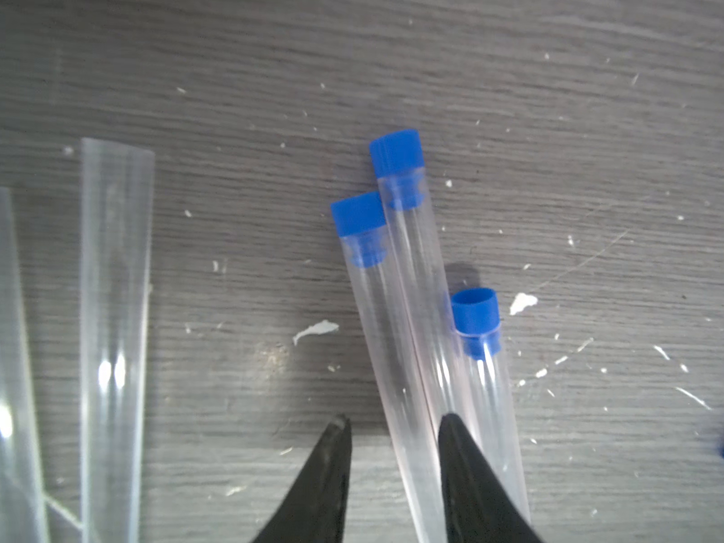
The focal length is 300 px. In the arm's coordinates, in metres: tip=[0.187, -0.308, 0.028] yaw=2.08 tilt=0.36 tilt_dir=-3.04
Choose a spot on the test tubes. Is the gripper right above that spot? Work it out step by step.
Test tubes: pixel (394, 376)
Spot straight below the gripper: (378, 402)
Gap right in the picture ≈ 0.006 m
Gap up in the picture ≈ 0.010 m
Picture right, in the arm's axes = (cos(yaw), sin(yaw)) = (cos(2.08), sin(2.08)) = (-0.487, 0.873)
Picture up, in the arm's axes = (-sin(yaw), cos(yaw)) = (-0.873, -0.487)
Move = gap right * picture right + gap up * picture up = 0.006 * (-0.487, 0.873) + 0.010 * (-0.873, -0.487) = (-0.012, 0.000) m
Goal = tip + move = (0.187, -0.308) + (-0.012, 0.000) = (0.175, -0.308) m
Length of the move = sqrt((-0.012)^2 + 0.000^2) = 0.012 m
Lined up (within 0.02 m)? 0.012 < 0.02, so yes
